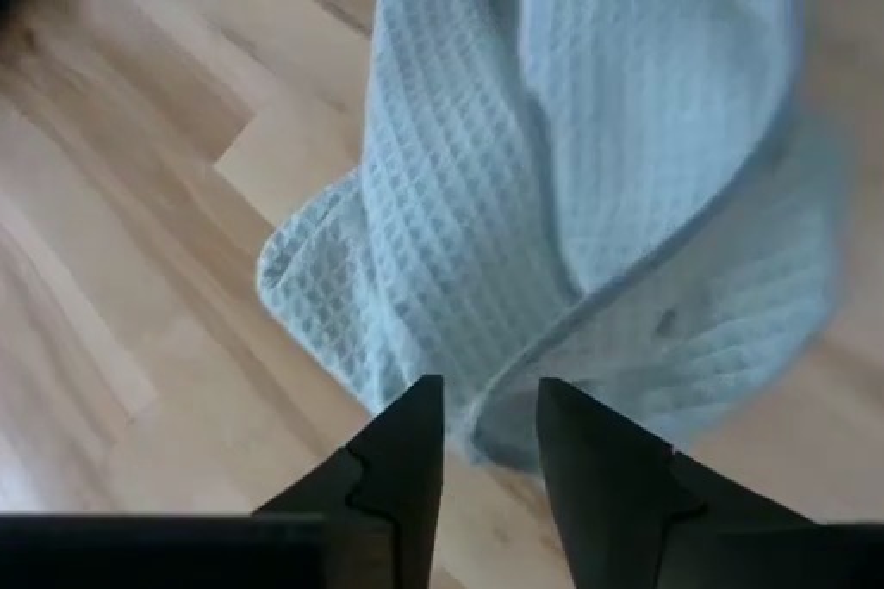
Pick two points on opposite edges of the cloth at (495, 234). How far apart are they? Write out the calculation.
Actual size: about 19.5 cm
Endpoints: (274, 234), (834, 234)
Apparent size = 834 - 274 = 560 px
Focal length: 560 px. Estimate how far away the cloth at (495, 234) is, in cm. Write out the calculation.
Distance from the camera = focal length * actual size / apparent size = 560 * 19.5 / 560 = 19.5 cm
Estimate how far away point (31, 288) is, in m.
0.269
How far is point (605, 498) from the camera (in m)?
0.074
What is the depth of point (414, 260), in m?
0.181
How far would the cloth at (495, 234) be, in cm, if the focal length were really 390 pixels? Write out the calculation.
Distance from the camera = focal length * actual size / apparent size = 390 * 19.5 / 560 = 13.6 cm
